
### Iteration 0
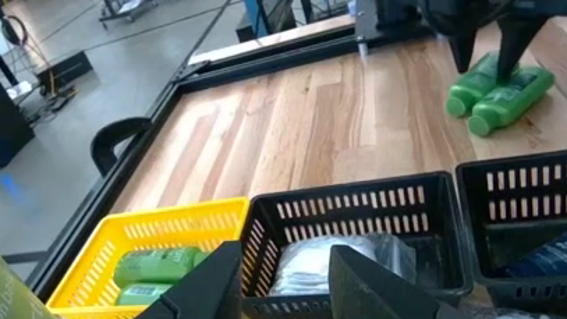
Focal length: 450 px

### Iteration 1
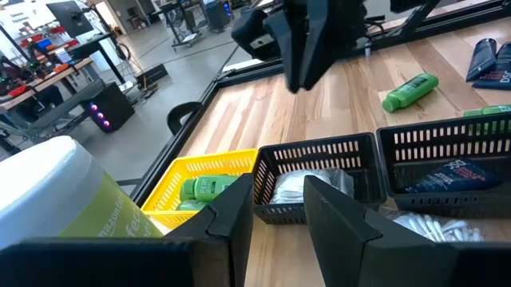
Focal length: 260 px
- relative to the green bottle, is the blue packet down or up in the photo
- down
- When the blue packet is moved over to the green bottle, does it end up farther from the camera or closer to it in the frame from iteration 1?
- farther
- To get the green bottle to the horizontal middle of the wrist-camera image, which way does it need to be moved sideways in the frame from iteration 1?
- left
